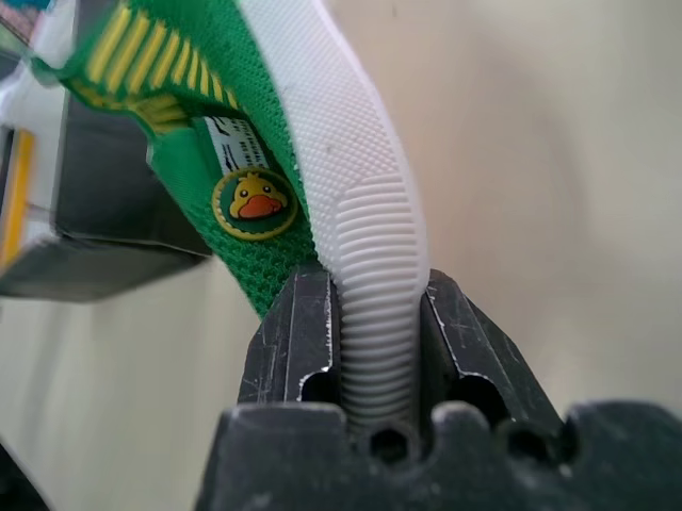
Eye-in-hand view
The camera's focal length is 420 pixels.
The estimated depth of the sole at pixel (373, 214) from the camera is 0.075 m.
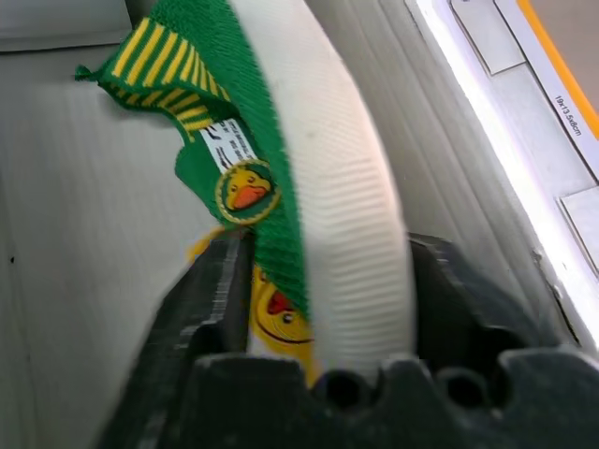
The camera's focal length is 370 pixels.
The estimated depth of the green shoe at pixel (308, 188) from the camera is 0.073 m.
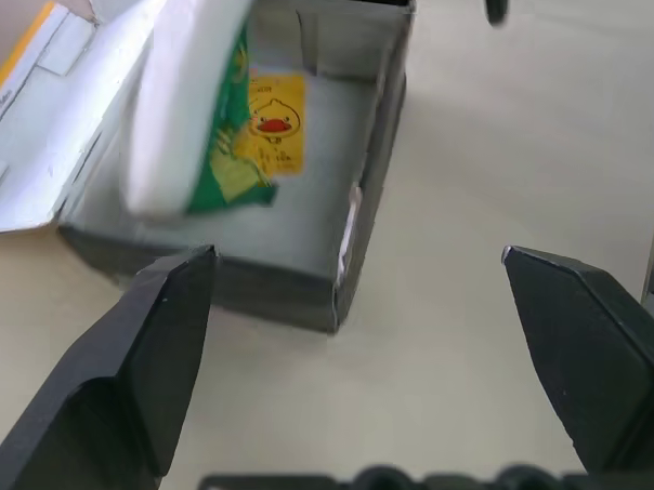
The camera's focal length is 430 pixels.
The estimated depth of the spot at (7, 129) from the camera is 0.259 m.
